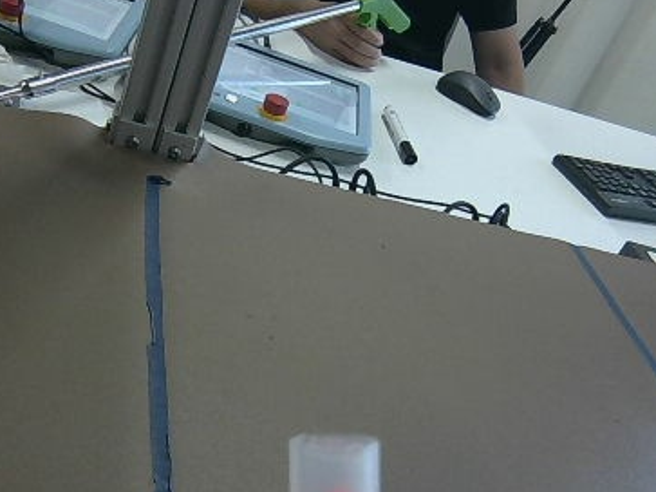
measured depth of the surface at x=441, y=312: 62 centimetres.
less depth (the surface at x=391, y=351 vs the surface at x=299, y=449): The surface at x=299, y=449.
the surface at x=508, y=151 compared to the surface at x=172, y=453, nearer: The surface at x=172, y=453.
